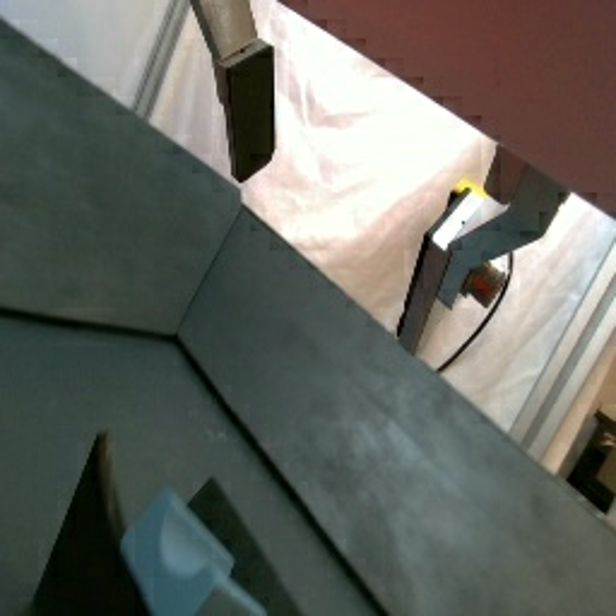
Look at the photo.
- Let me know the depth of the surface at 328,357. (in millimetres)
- 455 millimetres
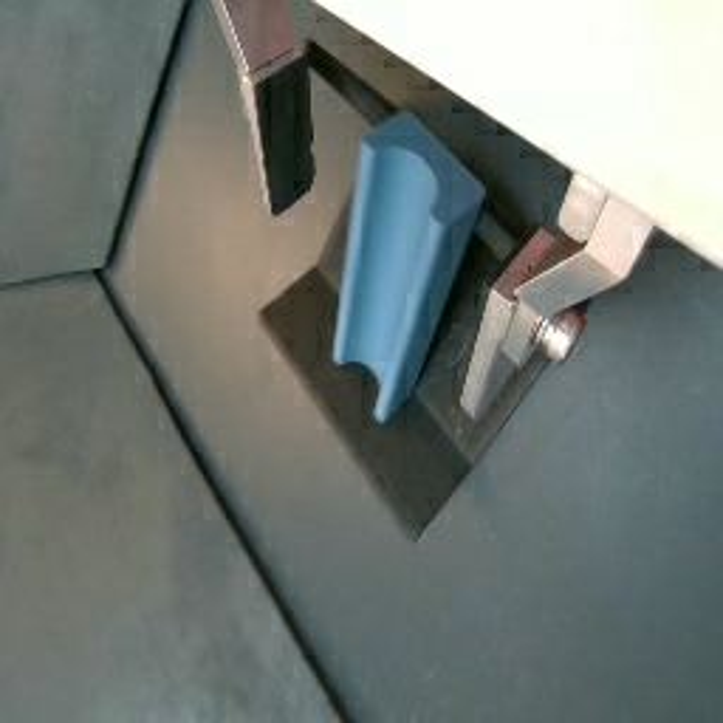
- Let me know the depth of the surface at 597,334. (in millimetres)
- 187 millimetres
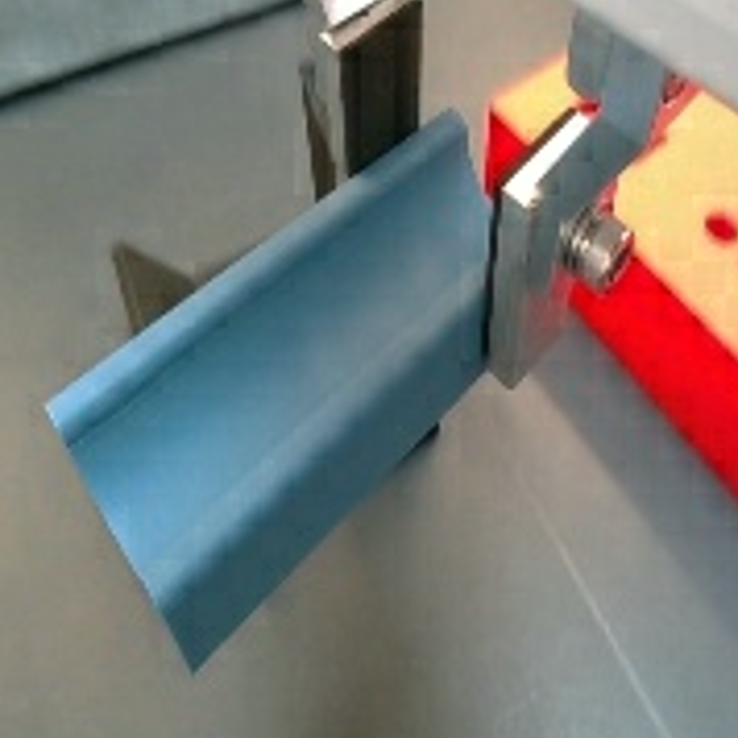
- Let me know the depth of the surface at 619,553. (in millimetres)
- 254 millimetres
